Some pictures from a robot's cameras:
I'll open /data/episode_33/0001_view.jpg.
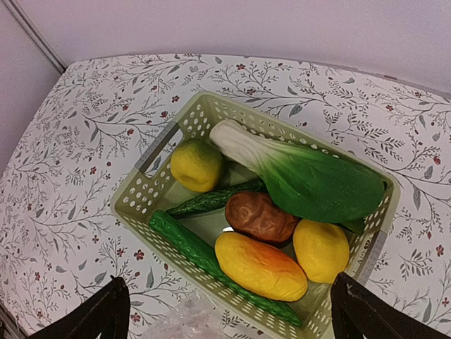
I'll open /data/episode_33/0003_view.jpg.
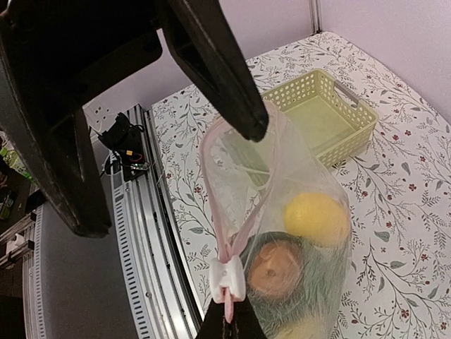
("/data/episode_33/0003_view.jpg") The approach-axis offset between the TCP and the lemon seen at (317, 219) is 13.0 cm.
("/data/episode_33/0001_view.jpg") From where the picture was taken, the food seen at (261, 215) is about 26.5 cm away.
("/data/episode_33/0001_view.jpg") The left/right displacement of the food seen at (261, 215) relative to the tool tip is 3.8 cm right.
